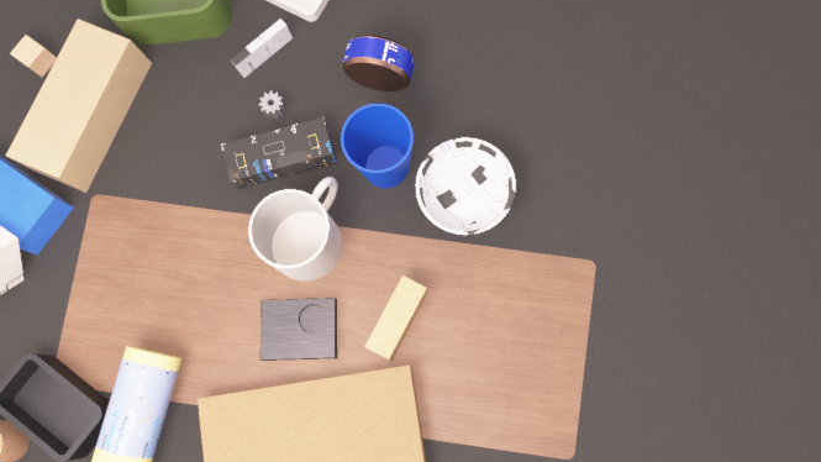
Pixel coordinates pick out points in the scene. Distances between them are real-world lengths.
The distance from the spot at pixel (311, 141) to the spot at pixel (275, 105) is 0.07 m.
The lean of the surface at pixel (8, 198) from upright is 90°.
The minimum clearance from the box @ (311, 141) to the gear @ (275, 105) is 0.03 m.
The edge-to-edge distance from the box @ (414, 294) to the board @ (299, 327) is 0.04 m.
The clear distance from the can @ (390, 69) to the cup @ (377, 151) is 0.06 m.
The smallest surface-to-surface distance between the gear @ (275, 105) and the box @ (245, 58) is 0.04 m.
